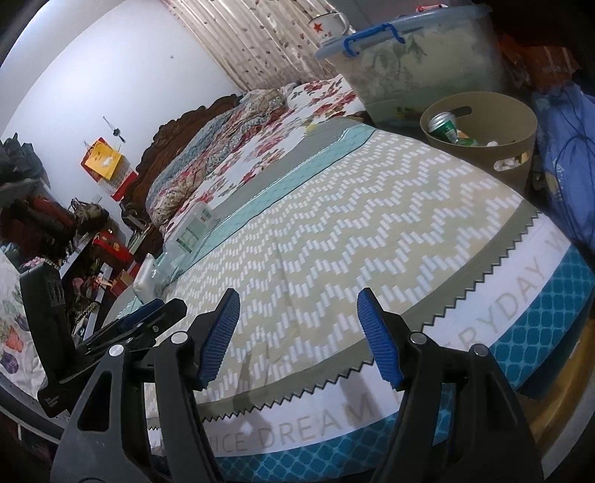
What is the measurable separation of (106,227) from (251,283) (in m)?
2.37

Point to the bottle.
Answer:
[189, 230]

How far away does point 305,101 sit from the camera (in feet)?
4.14

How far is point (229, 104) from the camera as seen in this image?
209.2 cm

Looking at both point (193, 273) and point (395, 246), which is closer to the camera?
point (395, 246)

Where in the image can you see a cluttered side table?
(92, 242)

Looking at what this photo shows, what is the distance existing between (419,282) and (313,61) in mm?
1656

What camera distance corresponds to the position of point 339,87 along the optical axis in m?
1.00

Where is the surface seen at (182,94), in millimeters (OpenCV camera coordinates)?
(-1202, -1520, 1832)

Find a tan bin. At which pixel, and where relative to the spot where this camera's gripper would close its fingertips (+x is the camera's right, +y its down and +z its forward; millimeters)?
(480, 138), offset (366, -240, 187)

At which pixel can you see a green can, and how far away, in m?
(443, 126), 0.273 m

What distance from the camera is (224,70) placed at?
74.30 inches

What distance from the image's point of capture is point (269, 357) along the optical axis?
18.4 cm

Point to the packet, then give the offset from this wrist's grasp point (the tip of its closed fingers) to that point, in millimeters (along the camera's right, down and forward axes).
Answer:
(146, 277), offset (-287, 35, 236)

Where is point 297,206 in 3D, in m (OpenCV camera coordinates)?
(0.000, -0.049, 0.330)

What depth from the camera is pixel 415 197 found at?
210 millimetres

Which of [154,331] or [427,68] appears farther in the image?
[427,68]

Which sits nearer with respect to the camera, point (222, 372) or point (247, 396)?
point (247, 396)

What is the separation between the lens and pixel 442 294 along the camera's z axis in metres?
0.14

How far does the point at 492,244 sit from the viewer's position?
0.428ft

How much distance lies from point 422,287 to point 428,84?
46.5 cm

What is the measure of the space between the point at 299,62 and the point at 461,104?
146.3cm
